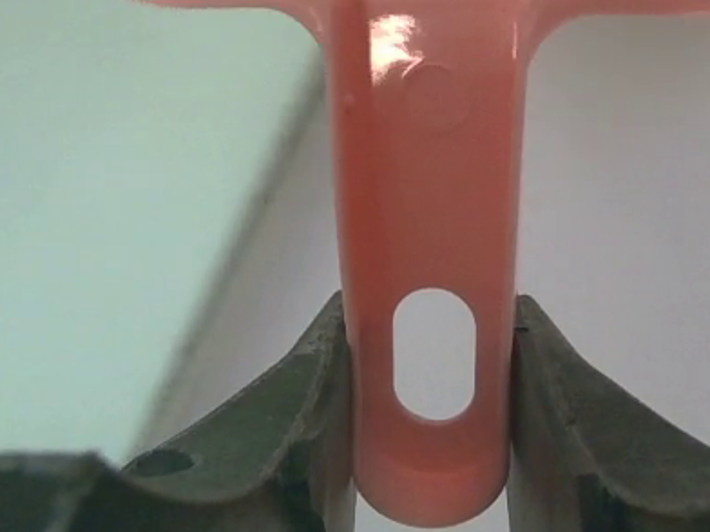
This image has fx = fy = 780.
> How far back from the lens is the surface at x=294, y=192?
~518 millimetres
> How far into the scene is the surface at x=613, y=38, counting from the camera?
~387 millimetres
> What's farther from the viewpoint: the surface at x=220, y=286 or the surface at x=625, y=337?
The surface at x=220, y=286
> What's the range from the camera to the surface at x=549, y=234?
~380 millimetres
> Tell me the distance from the viewpoint to the surface at x=305, y=64.
~495 millimetres
> Roughly how far is the surface at x=220, y=286 from the surface at x=625, y=337 in the actual scene?
~265 millimetres
